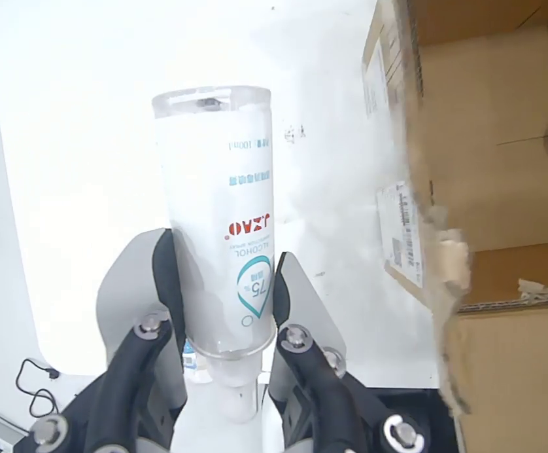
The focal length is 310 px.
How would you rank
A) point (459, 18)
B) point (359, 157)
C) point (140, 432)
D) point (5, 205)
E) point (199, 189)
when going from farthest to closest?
point (5, 205), point (359, 157), point (459, 18), point (199, 189), point (140, 432)

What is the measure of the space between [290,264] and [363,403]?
0.185 ft

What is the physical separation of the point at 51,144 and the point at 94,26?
0.161 m

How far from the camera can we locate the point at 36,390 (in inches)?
42.63

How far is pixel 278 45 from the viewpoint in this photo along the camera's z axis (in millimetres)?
373

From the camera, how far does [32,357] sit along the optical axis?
3.522 ft

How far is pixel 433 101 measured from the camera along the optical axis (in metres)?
0.365

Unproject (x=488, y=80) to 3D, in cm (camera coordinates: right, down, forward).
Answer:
(22.2, -15.1, 36.1)

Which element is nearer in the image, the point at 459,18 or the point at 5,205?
the point at 459,18

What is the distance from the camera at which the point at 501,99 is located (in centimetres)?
36.1

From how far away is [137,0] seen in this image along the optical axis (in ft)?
1.241

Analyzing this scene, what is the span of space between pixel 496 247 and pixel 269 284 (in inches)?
13.73

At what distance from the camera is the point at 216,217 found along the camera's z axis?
101mm

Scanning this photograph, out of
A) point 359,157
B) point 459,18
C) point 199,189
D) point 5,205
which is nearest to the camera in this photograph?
point 199,189

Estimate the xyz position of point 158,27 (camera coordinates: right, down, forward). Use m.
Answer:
(-0.138, -0.241, 0.379)

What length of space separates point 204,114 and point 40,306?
488 millimetres

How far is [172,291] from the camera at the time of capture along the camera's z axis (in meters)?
0.103

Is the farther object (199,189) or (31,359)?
(31,359)

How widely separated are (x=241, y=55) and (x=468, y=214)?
0.309 m

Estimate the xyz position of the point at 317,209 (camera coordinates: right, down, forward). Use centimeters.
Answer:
(5.0, -2.0, 38.4)

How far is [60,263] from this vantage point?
1.345 ft

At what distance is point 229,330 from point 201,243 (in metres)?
0.036

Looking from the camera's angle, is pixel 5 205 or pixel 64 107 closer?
pixel 64 107
